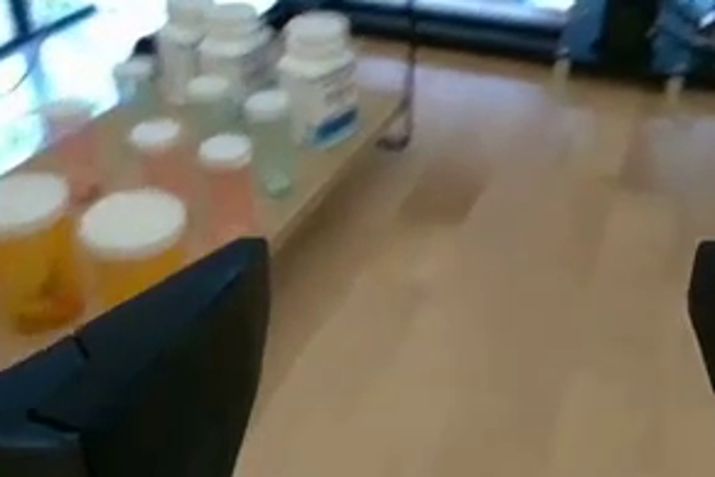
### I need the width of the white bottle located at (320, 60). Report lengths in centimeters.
5.2 cm

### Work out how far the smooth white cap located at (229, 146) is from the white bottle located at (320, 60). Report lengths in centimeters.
12.6 cm

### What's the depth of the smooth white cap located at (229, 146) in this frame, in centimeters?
43.4 cm

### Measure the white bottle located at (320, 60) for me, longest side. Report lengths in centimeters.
9.1 cm

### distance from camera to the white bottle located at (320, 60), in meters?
0.538 m

